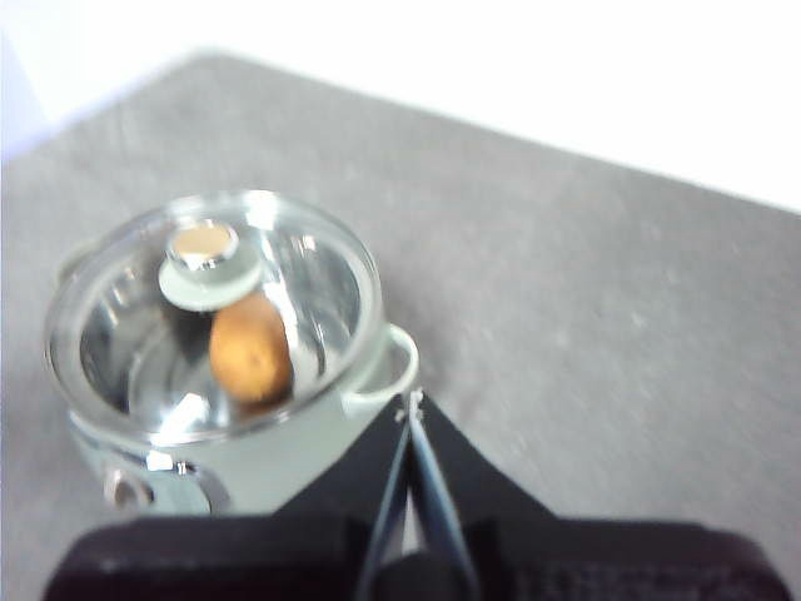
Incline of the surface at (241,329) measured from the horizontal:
12 degrees
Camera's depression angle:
48 degrees
